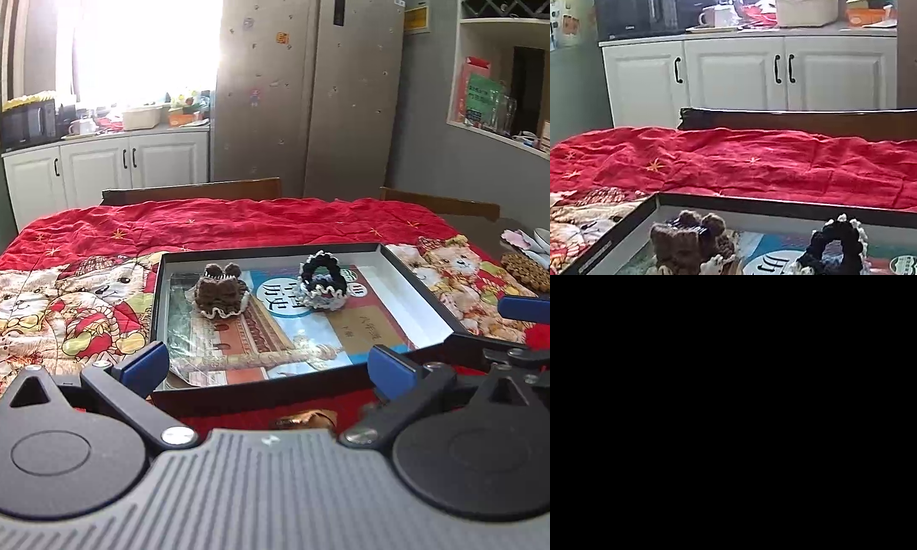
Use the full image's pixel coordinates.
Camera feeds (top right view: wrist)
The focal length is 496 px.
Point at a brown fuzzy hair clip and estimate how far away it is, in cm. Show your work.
Position in the image: (690, 248)
Endpoints: (653, 247), (738, 247)
Size in the image = 738 − 653 = 85 px
True size ≈ 7.2 cm
Depth = focal length × true size / size in the image = 496 × 7.2 / 85 = 42.0 cm
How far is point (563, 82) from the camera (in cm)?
207.2
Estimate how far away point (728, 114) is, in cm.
88.1
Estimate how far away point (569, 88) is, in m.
2.115
